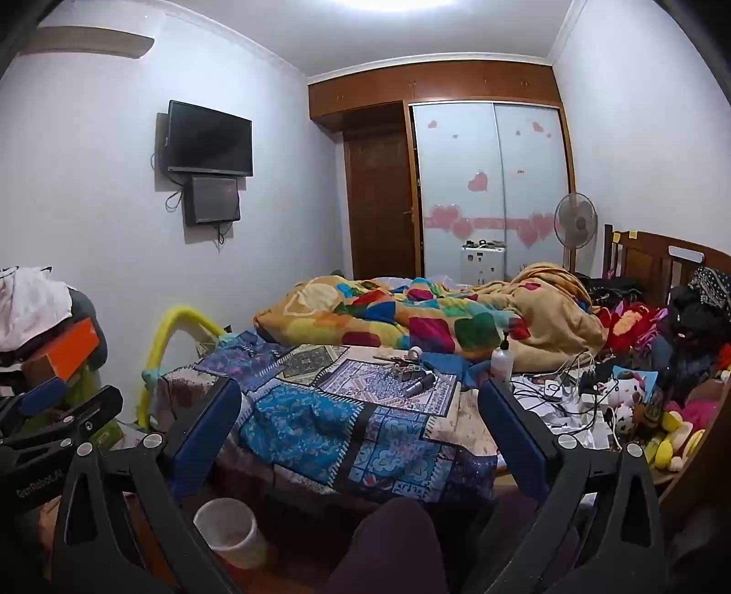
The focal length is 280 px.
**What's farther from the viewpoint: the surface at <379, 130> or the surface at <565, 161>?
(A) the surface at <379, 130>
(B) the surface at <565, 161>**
A

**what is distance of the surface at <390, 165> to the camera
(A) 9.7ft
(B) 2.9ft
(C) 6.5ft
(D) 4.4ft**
A

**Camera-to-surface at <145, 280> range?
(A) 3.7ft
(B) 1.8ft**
A

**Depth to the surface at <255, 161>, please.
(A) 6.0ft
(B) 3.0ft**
A

